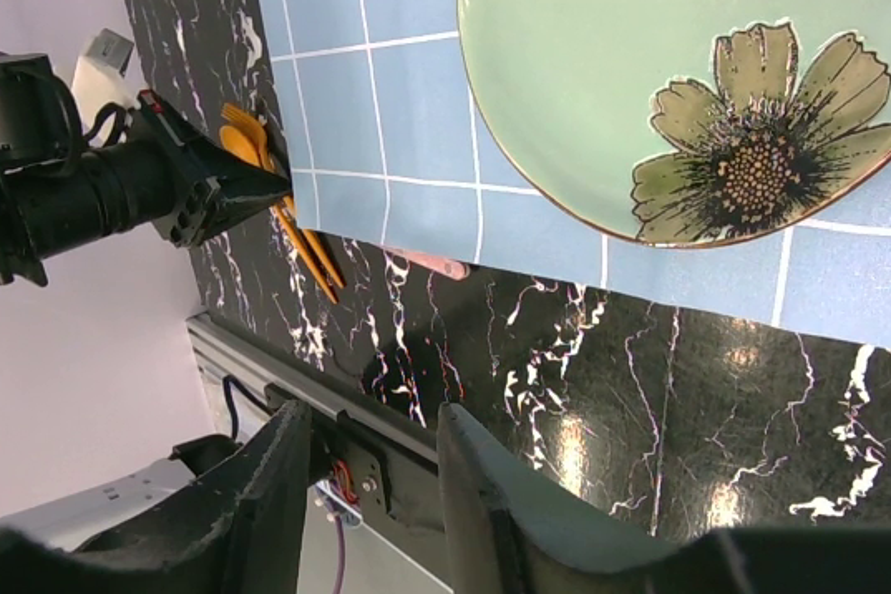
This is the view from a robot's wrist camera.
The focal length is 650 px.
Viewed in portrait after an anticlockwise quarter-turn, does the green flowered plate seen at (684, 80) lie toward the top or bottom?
Top
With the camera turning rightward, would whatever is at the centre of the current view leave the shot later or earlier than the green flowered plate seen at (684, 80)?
Earlier
